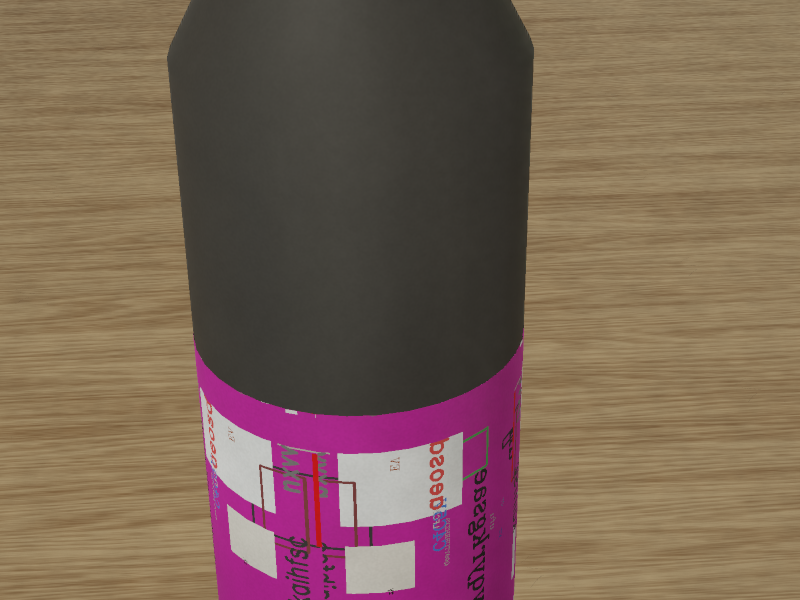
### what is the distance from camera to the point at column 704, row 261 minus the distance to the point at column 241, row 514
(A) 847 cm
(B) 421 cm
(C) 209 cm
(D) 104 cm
C

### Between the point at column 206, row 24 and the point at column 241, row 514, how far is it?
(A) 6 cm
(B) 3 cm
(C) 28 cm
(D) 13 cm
D

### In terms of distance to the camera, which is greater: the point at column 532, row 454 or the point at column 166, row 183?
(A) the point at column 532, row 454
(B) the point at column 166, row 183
B

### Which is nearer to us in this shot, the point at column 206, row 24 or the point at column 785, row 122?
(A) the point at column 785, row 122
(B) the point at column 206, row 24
B

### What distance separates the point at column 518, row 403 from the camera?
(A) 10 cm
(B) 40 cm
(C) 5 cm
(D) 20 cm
B

